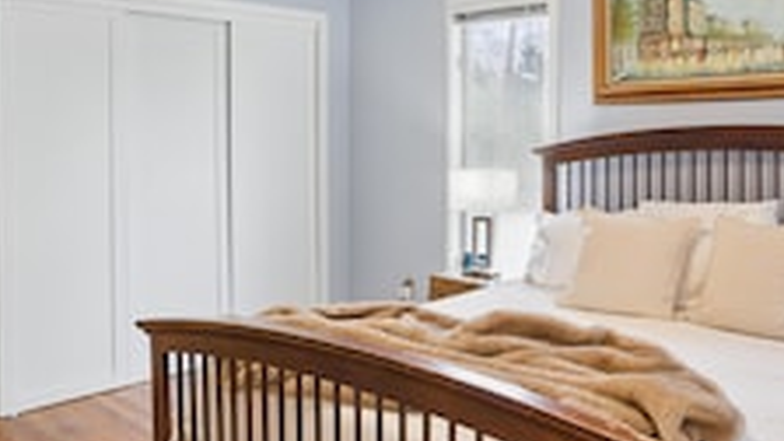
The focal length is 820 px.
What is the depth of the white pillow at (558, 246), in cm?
370.4
